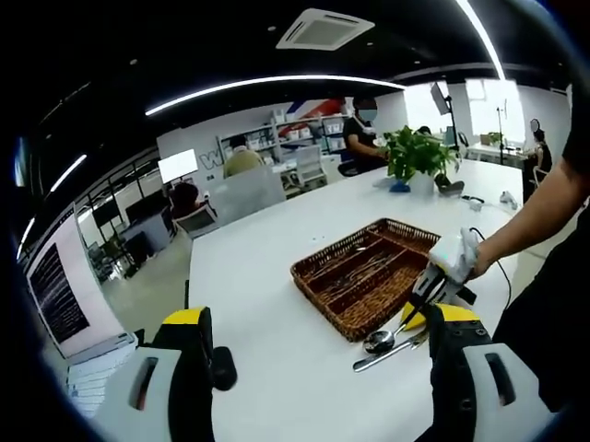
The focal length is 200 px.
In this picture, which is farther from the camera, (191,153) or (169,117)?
(169,117)

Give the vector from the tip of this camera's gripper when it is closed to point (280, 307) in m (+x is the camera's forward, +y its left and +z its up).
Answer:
(0.300, 0.076, -0.138)

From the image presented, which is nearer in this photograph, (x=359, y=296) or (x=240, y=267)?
(x=359, y=296)

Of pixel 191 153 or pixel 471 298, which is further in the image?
pixel 191 153

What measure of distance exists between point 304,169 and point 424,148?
2379 mm

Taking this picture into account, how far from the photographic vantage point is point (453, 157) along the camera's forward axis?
72.9cm

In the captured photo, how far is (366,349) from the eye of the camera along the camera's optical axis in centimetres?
26.9

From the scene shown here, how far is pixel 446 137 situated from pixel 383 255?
2038 millimetres

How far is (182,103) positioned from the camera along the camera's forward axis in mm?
2947

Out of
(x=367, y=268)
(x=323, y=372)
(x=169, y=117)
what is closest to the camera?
(x=323, y=372)

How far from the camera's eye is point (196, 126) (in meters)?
4.10

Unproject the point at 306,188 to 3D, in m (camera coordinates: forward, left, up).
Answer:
(3.237, 0.129, 0.647)

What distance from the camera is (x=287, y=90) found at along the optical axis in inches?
174.23

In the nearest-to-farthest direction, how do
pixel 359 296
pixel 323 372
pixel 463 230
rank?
pixel 463 230 → pixel 323 372 → pixel 359 296

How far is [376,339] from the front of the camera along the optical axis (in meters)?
0.27

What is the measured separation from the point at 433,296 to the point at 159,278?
3.37 meters

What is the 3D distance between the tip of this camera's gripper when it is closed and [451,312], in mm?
90

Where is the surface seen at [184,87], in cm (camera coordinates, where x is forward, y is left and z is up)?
(230.5, 240.3, 257.9)

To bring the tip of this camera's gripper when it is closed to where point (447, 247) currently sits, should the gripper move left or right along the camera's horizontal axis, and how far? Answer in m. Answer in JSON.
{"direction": "right", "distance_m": 0.197}

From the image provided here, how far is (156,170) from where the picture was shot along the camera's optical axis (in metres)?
3.61

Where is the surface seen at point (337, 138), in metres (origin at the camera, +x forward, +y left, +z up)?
(5.299, -0.695, 2.595)

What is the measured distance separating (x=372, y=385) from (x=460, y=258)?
0.762 ft

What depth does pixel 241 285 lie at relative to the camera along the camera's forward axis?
52.7 cm

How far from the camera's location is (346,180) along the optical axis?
135.4 centimetres

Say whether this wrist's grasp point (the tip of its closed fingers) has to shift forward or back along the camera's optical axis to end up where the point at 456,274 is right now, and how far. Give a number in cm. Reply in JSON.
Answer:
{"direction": "forward", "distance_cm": 10.2}

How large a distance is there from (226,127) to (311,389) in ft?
18.89

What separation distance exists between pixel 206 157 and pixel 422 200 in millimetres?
5388
